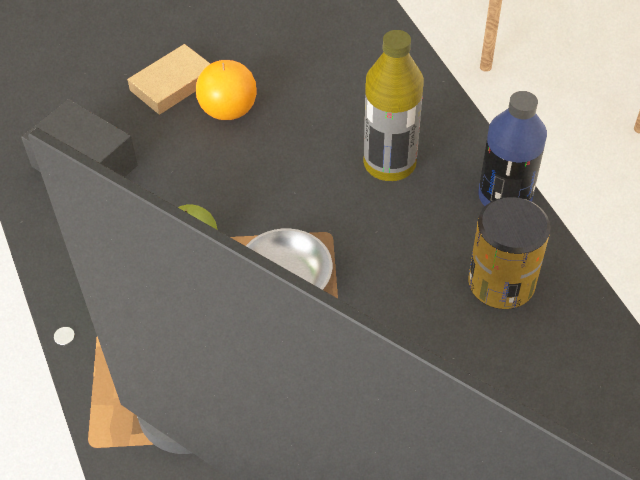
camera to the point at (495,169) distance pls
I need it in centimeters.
117.4
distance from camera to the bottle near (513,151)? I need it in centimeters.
113.9
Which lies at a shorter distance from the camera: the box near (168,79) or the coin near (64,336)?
coin
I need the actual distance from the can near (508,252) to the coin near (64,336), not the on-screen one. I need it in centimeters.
47.9
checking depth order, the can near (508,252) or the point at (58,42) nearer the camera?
can near (508,252)
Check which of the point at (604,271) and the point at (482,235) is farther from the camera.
point at (604,271)
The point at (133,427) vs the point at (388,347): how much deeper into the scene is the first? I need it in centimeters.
50.0
